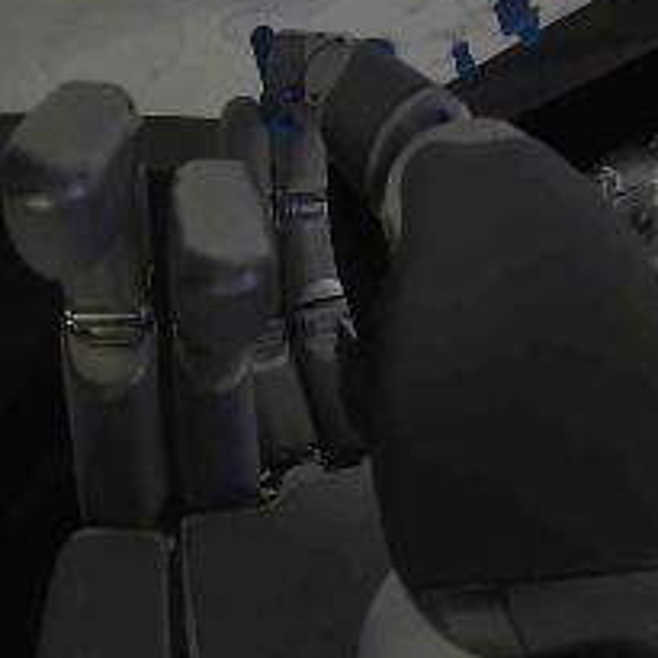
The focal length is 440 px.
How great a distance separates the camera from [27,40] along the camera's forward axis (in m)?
0.123

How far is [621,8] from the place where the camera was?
29.5cm

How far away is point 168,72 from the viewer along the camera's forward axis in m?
0.183

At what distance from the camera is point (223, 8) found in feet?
0.485

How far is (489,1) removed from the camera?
8.56 inches

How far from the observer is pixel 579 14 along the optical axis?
0.286 m

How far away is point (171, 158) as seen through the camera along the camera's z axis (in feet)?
0.985

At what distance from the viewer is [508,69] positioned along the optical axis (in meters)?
0.373
